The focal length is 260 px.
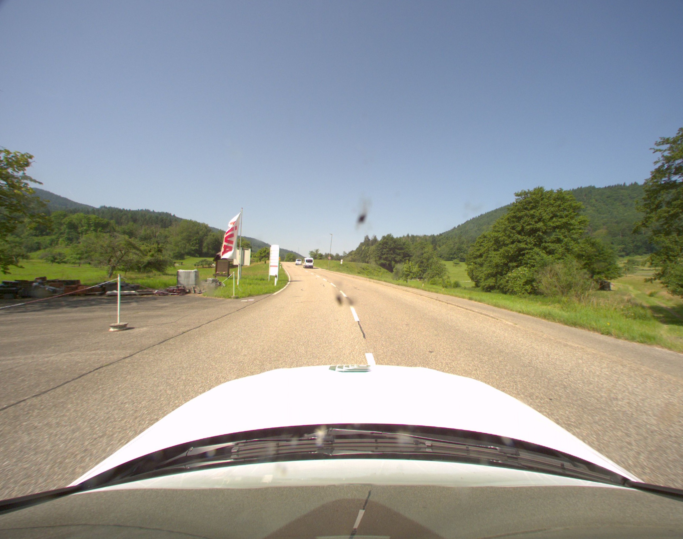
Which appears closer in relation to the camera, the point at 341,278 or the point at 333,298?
the point at 333,298

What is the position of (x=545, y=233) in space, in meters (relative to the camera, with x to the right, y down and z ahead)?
(36.01, -6.24, 46.10)

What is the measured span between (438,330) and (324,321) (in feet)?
10.2

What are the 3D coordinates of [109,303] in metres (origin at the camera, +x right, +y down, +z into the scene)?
(-9.82, 1.47, 10.59)

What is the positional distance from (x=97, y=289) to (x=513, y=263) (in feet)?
178

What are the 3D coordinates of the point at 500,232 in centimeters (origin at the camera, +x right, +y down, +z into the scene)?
(3107, -704, 5139)

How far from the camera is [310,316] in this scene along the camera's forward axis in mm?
8167

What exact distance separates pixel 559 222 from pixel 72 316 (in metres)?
55.8

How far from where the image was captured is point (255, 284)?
19.1 m

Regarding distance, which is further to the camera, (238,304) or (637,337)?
(238,304)

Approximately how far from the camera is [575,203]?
4150cm

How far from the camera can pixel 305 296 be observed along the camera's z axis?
13707mm

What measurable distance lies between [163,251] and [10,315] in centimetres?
6618

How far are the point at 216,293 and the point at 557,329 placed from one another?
14.0m

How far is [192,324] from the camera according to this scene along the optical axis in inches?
274

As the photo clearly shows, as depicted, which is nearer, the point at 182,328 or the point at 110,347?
the point at 110,347

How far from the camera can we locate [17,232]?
36.7 feet

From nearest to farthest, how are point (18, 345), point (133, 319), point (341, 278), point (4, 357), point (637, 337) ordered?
point (4, 357) → point (18, 345) → point (637, 337) → point (133, 319) → point (341, 278)

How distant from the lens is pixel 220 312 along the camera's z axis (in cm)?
880

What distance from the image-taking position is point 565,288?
35.4 metres

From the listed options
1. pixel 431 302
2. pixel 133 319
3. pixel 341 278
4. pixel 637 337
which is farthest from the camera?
pixel 341 278

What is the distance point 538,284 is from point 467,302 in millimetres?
37849

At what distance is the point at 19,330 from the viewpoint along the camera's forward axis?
20.0 feet
